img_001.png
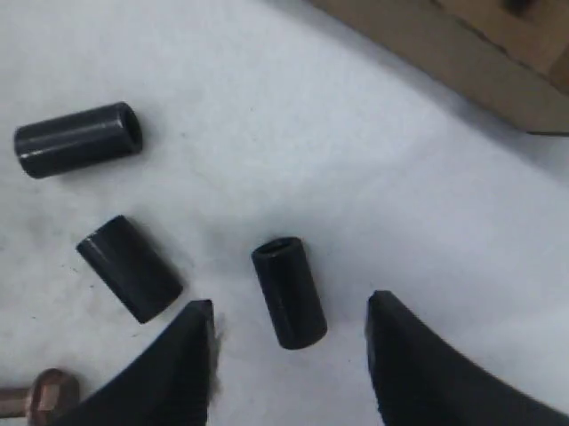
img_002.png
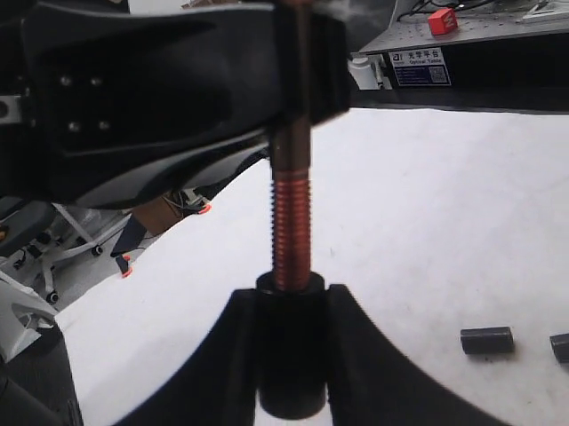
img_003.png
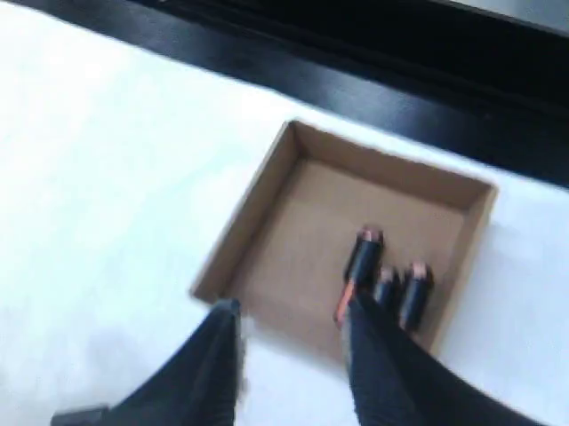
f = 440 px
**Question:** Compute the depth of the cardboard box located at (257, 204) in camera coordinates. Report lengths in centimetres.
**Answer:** 34.5 centimetres

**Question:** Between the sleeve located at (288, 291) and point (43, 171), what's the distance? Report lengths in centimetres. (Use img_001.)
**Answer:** 8.6 centimetres

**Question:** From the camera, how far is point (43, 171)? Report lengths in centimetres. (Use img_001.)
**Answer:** 13.6 centimetres

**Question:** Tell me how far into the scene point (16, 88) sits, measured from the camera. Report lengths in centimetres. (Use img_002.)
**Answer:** 13.0 centimetres

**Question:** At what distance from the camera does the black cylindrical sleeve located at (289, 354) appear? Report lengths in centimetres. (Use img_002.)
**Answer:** 10.3 centimetres

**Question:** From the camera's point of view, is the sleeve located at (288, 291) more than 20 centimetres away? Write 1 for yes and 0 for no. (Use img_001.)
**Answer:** 0

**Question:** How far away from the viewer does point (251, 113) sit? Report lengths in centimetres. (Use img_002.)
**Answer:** 9.6 centimetres

